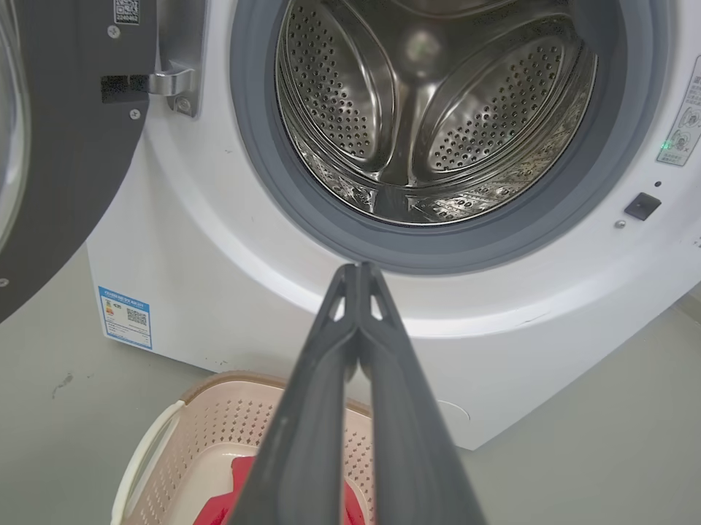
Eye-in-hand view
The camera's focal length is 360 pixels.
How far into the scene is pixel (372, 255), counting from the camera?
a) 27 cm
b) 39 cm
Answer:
b
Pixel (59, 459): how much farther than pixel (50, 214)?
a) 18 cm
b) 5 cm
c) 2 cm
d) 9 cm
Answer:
a
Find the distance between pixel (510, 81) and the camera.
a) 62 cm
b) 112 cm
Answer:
a
